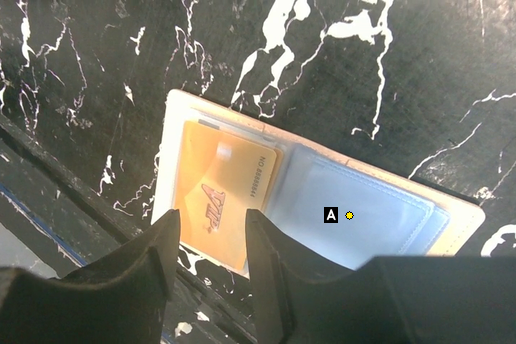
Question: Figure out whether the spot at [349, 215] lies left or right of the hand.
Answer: Right.

